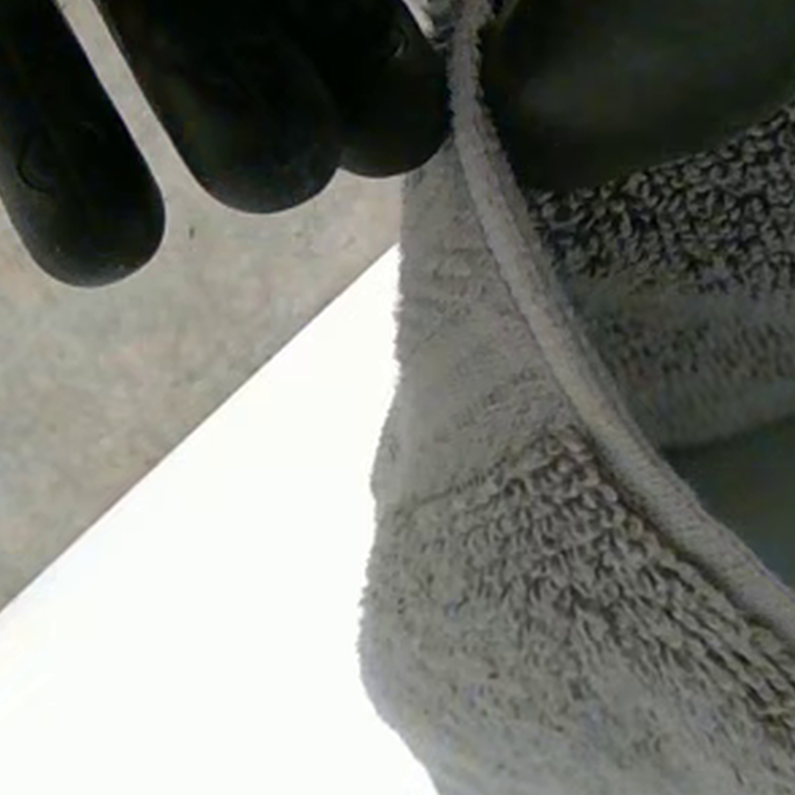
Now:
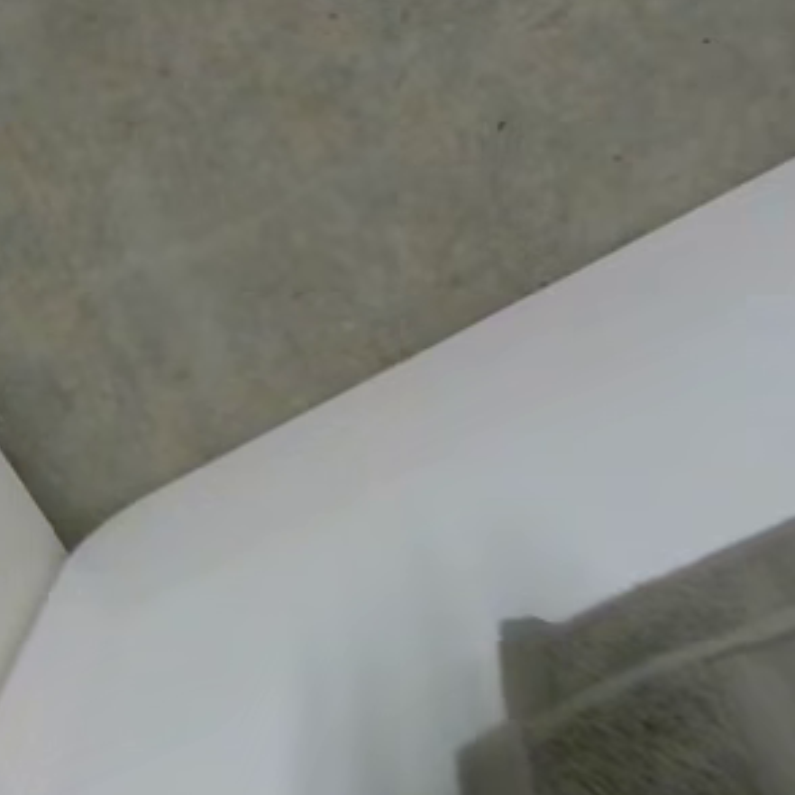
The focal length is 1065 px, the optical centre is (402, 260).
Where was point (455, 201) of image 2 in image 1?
[170, 307]
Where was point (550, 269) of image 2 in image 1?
[270, 342]
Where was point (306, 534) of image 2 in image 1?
[89, 635]
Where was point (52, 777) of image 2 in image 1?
out of view
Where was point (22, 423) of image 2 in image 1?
out of view
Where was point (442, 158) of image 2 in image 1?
[148, 273]
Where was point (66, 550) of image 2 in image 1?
out of view
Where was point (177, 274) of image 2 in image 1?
out of view
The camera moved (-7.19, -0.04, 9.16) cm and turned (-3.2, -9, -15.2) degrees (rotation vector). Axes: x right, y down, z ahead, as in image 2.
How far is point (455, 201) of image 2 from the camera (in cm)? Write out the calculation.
Same point in image 1: (170, 307)
Lens distortion: small
Without the rotation = (170, 307) rotated by (3.2, 9, 15.2) degrees = (343, 208)
Parallax in x = 343 − 455 = -112 px
Pixels from centre = 343 − 402 = -59 px
Depth = (focal length × move right − pixels from centre × move ahead) / parallax = (1065 × (-7.19) − (-59) × 9.16) / (-112) = (-7657.35 − (-540.44)) / (-112) = -7116.91 / (-112) = 63.5 cm
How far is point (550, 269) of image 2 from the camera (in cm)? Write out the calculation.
Same point in image 1: (270, 342)
Lens distortion: small
Without the rotation = (270, 342) rotated by (3.2, 9, 15.2) degrees = (427, 267)
Parallax in x = 427 − 550 = -123 px
Pixels from centre = 427 − 402 = 25 px
Depth = (focal length × move right − pixels from centre × move ahead) / parallax = (1065 × (-7.19) − 25 × 9.16) / (-123) = (-7657.35 − 229) / (-123) = -7886.35 / (-123) = 64.1 cm
